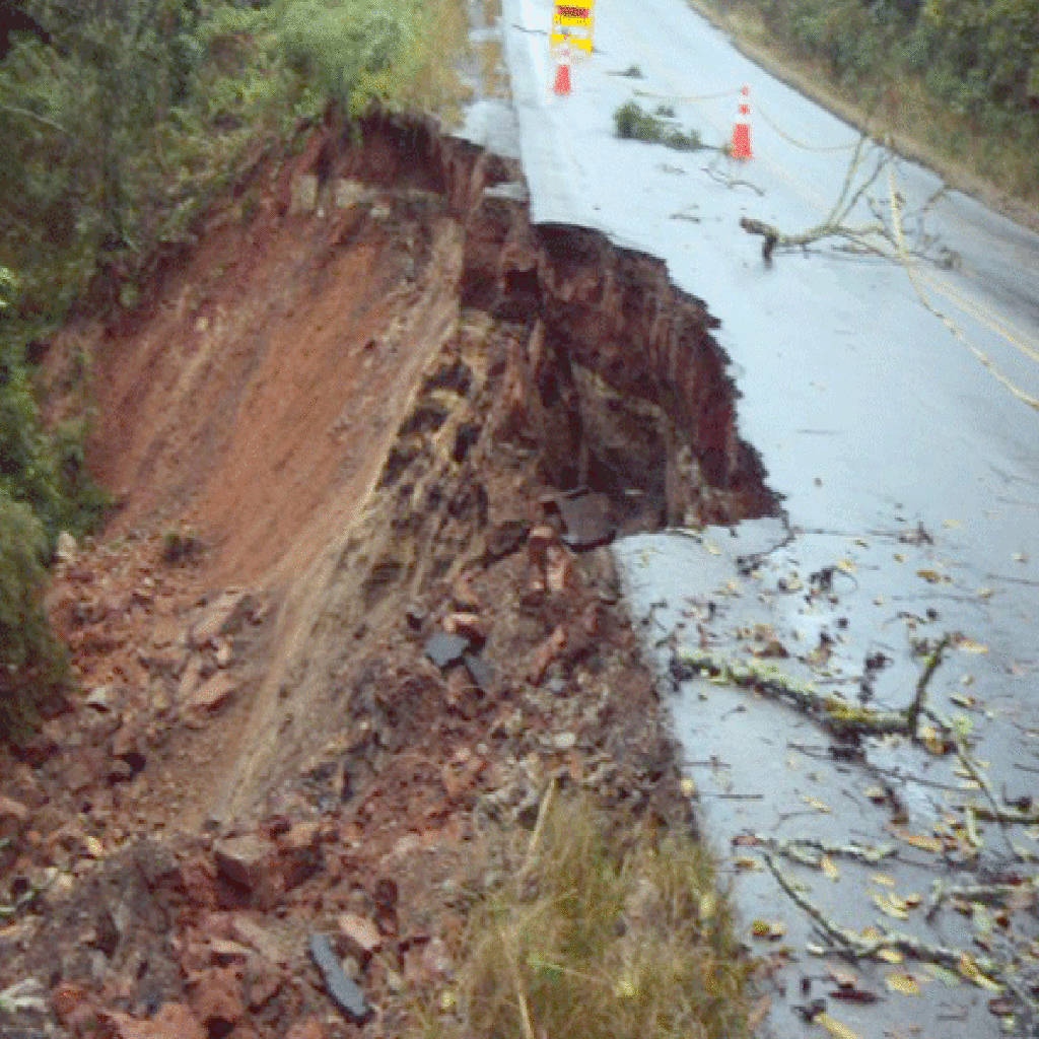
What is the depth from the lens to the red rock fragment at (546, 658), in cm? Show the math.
Edges: (564, 627), (527, 678)
Physical size across the view ≈ 25.3 cm
Size in pixels = √((564 − 527)² + (678 − 627)²) = 63 px
Focal length ≈ 1490 px
Depth = focal length × physical size / size in pixels = 1490 × 25.3 / 63 = 598.4 cm
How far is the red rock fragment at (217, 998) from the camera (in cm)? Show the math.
Edges: (217, 967), (217, 1036)
Physical size across the view ≈ 24.1 cm
Size in pixels = 1036 − 967 = 69 px
Depth = focal length × physical size / size in pixels = 1490 × 24.1 / 69 = 520.4 cm
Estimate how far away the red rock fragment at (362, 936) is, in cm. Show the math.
Edges: (341, 913), (379, 948)
Physical size across the view ≈ 17.4 cm
Size in pixels = √((379 − 341)² + (948 − 913)²) = 52 px
Depth = focal length × physical size / size in pixels = 1490 × 17.4 / 52 = 498.6 cm
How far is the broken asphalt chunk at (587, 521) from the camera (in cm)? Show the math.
Edges: (583, 493), (592, 547)
Physical size across the view ≈ 26.8 cm
Size in pixels = √((592 − 583)² + (547 − 493)²) = 55 px
Depth = focal length × physical size / size in pixels = 1490 × 26.8 / 55 = 726.0 cm
